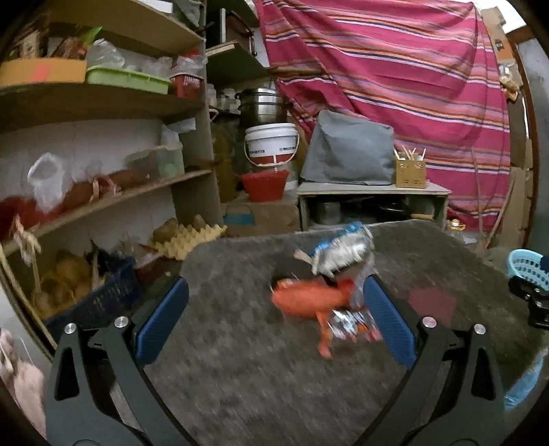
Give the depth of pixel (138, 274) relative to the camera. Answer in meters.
approx. 0.528 meters
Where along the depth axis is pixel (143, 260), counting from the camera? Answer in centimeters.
approx. 54.8 centimeters
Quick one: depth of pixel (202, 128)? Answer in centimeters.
approx. 82.1 centimeters
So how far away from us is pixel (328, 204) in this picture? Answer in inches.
approx. 40.5 inches
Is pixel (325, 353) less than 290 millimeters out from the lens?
yep
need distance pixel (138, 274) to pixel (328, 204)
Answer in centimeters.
approx. 87.3 centimeters
